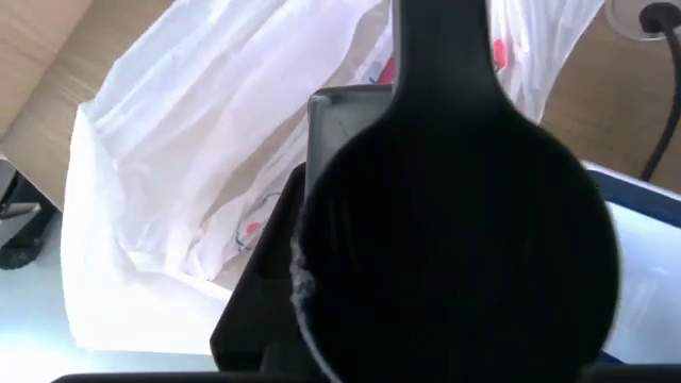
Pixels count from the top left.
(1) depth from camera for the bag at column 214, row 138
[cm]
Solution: 27.3
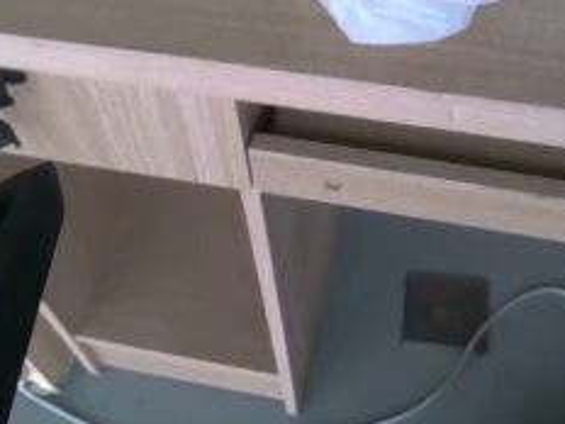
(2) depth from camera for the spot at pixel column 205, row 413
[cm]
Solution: 105.6
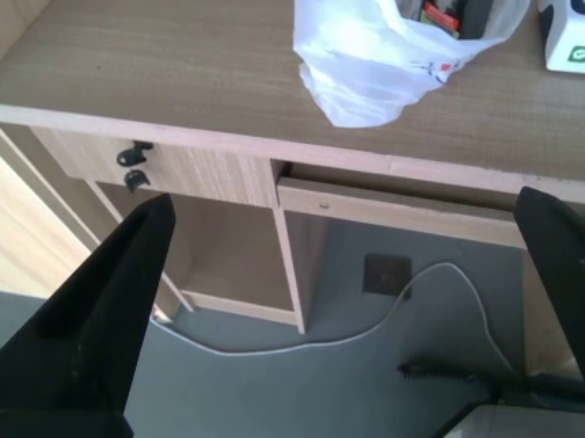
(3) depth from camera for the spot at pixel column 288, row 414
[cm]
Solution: 95.7
